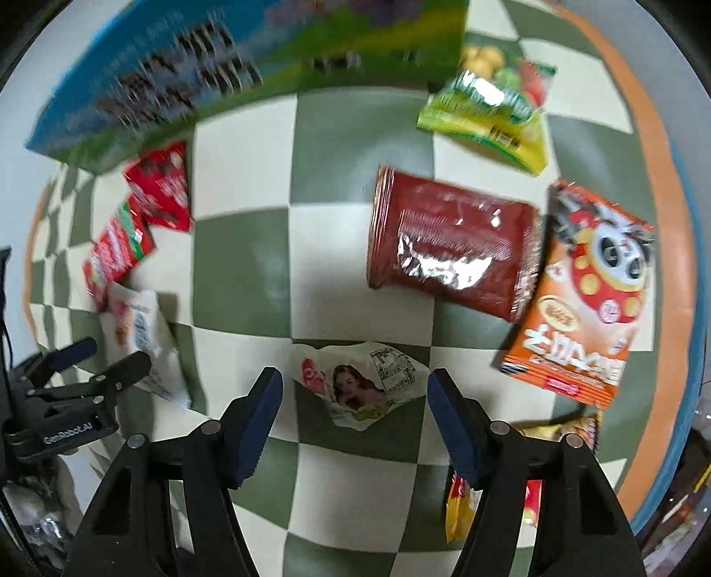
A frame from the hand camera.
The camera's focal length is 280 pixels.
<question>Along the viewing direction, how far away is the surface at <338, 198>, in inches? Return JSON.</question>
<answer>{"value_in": 5.4}</answer>
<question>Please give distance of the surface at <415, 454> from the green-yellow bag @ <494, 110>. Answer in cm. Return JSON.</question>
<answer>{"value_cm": 20.5}</answer>
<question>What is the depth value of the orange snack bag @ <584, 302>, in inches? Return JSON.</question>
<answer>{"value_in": 4.3}</answer>
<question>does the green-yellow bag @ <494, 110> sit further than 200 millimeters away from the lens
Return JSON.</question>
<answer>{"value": false}</answer>
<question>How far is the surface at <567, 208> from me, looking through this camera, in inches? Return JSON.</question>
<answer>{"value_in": 4.4}</answer>
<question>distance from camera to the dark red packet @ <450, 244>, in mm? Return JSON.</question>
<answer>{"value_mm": 129}</answer>
